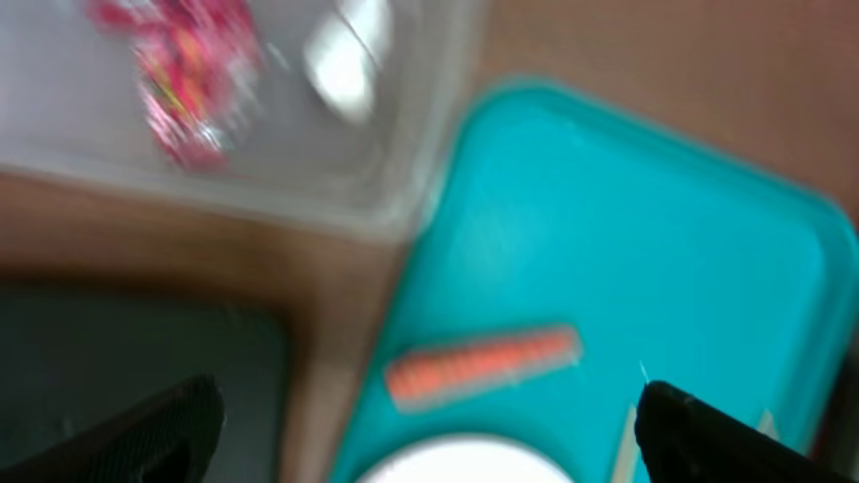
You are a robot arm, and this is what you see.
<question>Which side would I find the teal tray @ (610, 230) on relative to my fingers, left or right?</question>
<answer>right</answer>
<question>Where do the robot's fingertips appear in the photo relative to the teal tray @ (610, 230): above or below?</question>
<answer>below</answer>
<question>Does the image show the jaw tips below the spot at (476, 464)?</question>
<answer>no</answer>
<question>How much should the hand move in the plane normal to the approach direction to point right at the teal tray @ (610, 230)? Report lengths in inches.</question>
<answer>right: 4.8 and down: 1.9</answer>
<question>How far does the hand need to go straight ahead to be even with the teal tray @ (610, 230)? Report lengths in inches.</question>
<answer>7.8</answer>
